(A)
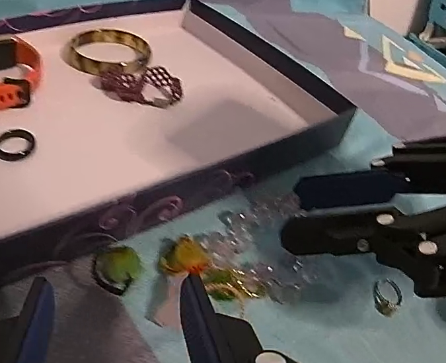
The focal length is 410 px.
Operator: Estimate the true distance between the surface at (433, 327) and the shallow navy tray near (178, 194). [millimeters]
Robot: 154
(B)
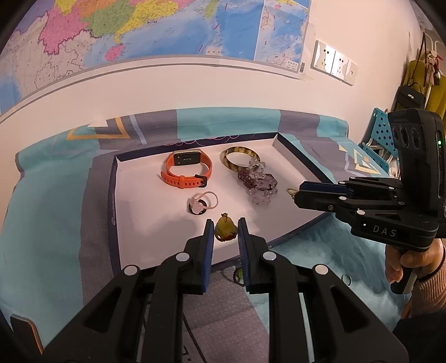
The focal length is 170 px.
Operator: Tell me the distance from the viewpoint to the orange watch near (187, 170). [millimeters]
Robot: 252
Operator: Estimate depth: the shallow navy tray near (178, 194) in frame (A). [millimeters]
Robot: 177
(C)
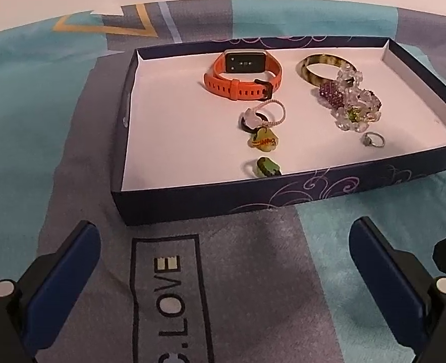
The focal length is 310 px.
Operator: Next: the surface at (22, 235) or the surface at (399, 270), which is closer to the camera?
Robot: surface at (399, 270)
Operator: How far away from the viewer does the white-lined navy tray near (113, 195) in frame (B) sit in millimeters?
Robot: 173
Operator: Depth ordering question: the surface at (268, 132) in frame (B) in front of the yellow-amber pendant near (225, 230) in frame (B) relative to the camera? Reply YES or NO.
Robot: NO
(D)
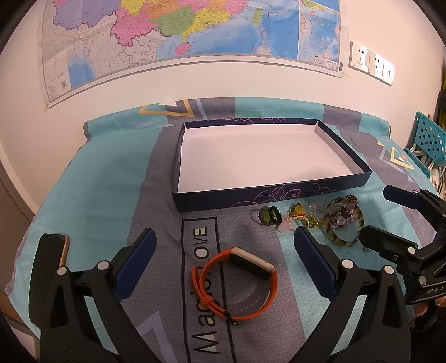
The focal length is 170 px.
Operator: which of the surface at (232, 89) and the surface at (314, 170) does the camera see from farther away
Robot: surface at (232, 89)
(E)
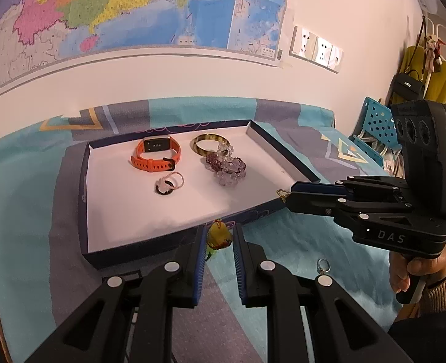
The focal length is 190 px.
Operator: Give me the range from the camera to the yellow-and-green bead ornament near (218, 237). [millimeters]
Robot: 121
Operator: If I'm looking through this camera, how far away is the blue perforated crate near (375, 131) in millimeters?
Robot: 668
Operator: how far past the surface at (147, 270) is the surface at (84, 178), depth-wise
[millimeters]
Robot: 34
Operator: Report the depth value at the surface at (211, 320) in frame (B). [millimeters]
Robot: 115
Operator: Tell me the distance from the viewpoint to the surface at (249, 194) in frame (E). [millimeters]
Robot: 248
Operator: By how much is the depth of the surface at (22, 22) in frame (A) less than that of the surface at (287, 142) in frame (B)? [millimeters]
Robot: 56
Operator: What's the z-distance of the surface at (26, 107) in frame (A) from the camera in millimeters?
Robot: 219
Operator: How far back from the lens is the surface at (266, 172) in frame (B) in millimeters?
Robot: 273
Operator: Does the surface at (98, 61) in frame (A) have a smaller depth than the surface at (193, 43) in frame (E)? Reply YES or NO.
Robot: YES
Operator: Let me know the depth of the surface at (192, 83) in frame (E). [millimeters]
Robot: 358
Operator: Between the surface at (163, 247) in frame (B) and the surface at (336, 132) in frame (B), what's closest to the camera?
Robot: surface at (163, 247) in frame (B)
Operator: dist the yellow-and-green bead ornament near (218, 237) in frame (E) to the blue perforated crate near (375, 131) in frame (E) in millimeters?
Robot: 965
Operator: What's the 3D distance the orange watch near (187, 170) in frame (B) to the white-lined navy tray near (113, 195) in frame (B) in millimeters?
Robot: 115
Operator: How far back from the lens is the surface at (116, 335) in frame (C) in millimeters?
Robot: 141
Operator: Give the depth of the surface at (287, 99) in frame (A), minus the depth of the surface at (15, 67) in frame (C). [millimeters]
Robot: -47
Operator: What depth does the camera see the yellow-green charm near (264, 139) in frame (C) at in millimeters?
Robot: 221
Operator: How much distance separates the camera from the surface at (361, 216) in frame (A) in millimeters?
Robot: 170
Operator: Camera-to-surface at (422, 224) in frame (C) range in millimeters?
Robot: 181
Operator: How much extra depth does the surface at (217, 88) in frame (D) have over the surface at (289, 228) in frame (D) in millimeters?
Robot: 200
